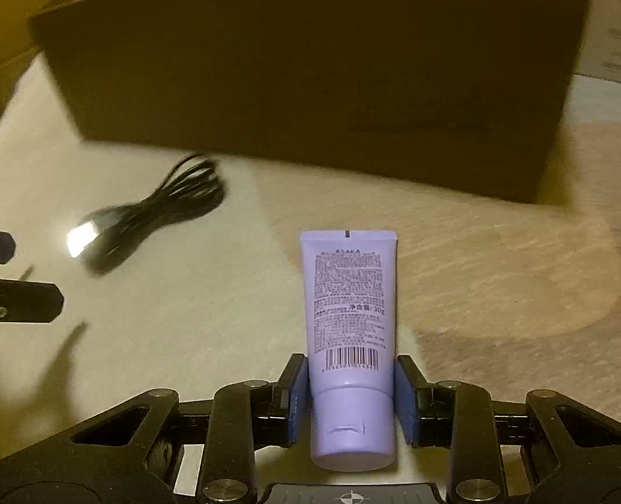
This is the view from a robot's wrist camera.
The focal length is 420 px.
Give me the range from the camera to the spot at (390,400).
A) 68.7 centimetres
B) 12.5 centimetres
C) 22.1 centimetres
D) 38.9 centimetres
B
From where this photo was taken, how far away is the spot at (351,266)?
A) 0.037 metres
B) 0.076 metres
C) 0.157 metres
C
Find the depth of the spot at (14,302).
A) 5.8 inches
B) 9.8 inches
A
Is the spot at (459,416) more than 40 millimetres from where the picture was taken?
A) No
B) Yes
B
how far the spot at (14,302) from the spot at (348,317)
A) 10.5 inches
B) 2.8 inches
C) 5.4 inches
C
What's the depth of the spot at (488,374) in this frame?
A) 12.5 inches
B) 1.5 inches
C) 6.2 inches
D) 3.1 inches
C
